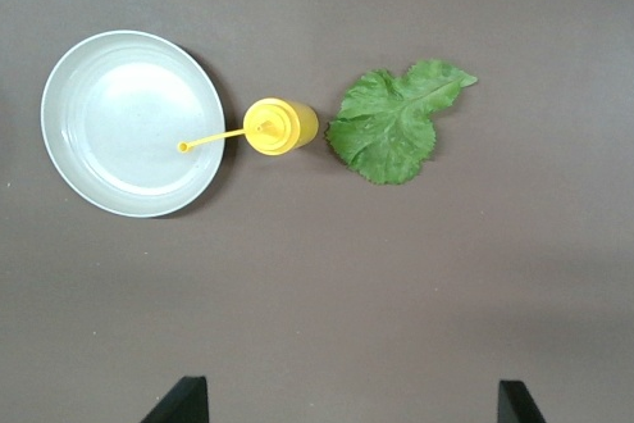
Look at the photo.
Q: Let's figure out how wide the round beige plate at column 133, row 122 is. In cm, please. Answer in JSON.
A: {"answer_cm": 19.8}
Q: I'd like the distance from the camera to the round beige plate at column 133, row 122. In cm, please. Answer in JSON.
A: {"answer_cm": 54.9}
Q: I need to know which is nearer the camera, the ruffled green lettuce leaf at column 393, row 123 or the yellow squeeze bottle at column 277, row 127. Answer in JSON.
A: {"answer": "yellow squeeze bottle"}
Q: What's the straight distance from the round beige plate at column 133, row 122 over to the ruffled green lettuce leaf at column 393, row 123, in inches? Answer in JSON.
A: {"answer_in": 11.4}
